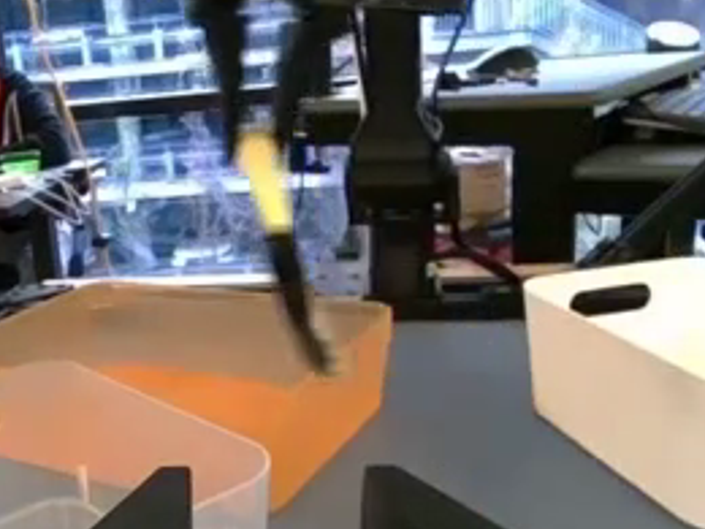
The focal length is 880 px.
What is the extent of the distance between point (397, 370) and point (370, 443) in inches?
4.74

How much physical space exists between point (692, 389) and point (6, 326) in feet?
1.37

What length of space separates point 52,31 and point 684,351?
129.37 inches

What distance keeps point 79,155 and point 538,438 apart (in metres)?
2.53

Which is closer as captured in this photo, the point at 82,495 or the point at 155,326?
the point at 82,495

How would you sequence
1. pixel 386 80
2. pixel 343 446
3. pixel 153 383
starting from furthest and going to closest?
pixel 386 80, pixel 153 383, pixel 343 446

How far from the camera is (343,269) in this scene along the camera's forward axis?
0.85 m

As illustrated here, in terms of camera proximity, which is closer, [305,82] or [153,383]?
[305,82]

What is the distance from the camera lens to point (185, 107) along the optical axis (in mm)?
3475

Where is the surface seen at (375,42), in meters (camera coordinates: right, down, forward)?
(0.013, -0.168, 0.702)

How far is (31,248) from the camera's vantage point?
2416mm

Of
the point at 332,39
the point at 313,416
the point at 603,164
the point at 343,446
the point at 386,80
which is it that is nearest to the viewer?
the point at 332,39

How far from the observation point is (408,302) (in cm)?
77.1

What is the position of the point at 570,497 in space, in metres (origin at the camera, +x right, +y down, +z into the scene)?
(0.112, 0.124, 0.480)

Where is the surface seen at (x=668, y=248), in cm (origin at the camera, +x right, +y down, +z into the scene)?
(27.1, -1.1, 83.7)

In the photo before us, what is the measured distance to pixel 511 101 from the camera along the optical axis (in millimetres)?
1131

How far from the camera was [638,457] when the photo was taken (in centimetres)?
48.3

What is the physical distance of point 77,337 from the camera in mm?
641

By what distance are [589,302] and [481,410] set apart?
0.325 ft

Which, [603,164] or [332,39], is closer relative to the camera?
[332,39]

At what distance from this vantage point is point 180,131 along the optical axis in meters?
3.48

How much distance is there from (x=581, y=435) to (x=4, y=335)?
0.38m

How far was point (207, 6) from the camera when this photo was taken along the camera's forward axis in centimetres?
41.1
